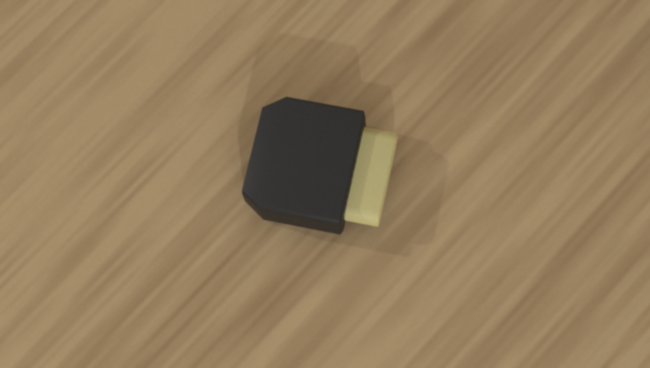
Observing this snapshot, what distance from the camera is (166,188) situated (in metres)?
0.39

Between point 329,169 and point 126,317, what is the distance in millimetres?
68

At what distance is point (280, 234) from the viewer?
38.6 cm

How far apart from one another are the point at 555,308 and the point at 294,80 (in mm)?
97

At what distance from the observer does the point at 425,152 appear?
0.39 metres

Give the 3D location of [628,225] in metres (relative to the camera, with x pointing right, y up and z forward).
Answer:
(0.083, -0.011, 0.382)

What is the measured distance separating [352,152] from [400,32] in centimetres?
4.4

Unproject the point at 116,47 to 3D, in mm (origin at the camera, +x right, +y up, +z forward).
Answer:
(-61, 40, 406)

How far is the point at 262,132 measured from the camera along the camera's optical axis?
0.38m

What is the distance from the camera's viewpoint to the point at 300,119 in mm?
383

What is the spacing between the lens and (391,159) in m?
0.38

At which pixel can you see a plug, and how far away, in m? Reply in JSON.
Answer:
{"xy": [317, 166], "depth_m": 0.379}

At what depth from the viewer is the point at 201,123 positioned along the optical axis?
0.40 meters

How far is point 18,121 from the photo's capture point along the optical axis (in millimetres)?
401
